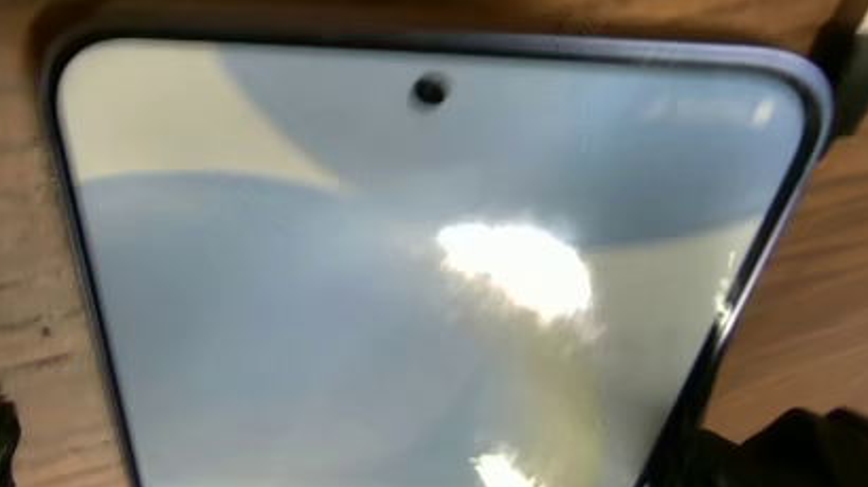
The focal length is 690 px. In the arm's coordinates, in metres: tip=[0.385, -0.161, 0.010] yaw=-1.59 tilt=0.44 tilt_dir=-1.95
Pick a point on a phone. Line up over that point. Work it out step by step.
Phone: at (426, 231)
Going straight down, the gripper lands at: (323, 435)
Gap right in the picture ~ 0.013 m
Gap up in the picture ~ 0.033 m
Picture right, in the arm's axes = (cos(yaw), sin(yaw)) = (cos(-1.59), sin(-1.59)) = (-0.019, -1.000)
Picture up, in the arm's axes = (-sin(yaw), cos(yaw)) = (1.000, -0.019)
Move = gap right * picture right + gap up * picture up = 0.013 * (-0.019, -1.000) + 0.033 * (1.000, -0.019) = (0.033, -0.014) m
Goal = tip + move = (0.385, -0.161) + (0.033, -0.014) = (0.418, -0.175) m
Length of the move = sqrt(0.033**2 + (-0.014)**2) = 0.036 m
Already lined up (within 0.02 m)? 0.036 >= 0.02, so no
